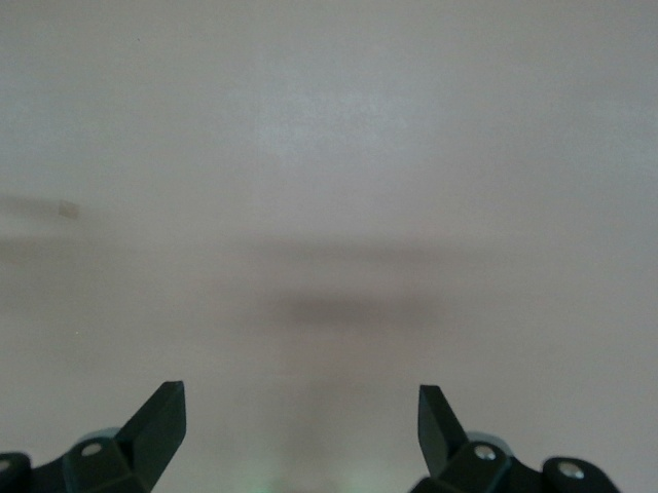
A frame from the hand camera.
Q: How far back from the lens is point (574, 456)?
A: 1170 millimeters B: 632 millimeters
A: B
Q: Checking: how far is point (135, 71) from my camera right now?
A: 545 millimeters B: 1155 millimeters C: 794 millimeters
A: A
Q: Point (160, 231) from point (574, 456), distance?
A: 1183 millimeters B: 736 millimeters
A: B
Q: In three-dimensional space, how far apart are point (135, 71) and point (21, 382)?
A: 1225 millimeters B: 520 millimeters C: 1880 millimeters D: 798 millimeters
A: B
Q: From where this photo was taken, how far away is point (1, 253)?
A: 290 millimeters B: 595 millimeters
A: B
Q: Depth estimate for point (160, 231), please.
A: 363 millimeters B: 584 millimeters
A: B
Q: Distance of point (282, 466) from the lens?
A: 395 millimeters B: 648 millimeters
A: B
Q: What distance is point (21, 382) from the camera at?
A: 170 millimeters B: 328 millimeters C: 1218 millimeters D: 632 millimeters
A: D
